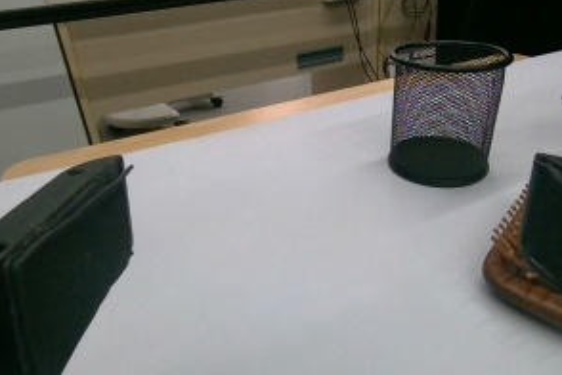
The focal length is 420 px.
need width of the cup seen at (450, 71)
Give it in m. -> ~0.077m
Along its longest axis, how long is the cup seen at (450, 71)? Give it in m. -> ~0.125m
Can you tell how far the wooden hairbrush is from the camera? Give it in m. -> ~0.219m
